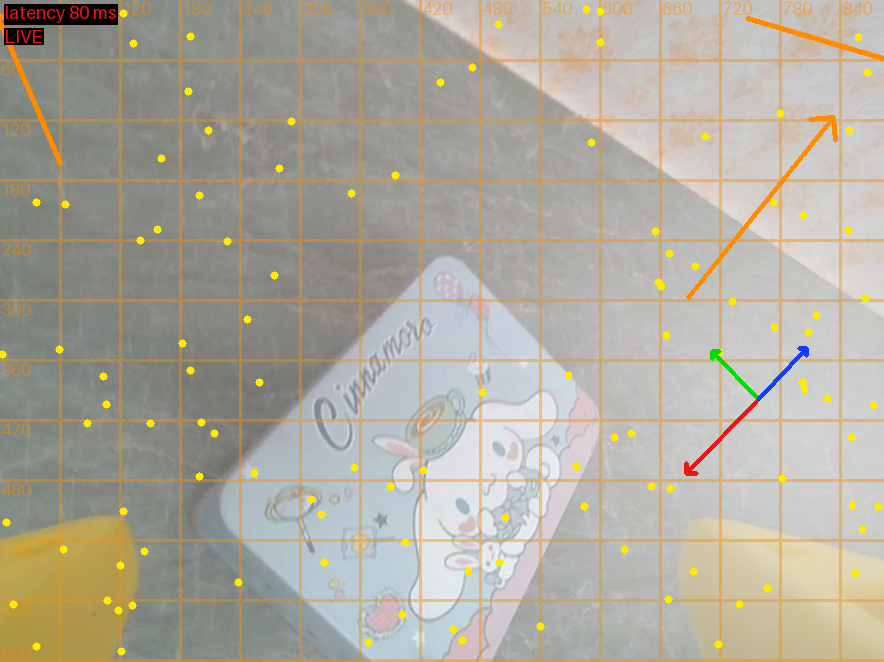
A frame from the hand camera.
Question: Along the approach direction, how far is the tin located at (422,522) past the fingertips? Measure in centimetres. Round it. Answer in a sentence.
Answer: I'd say 12 centimeters.

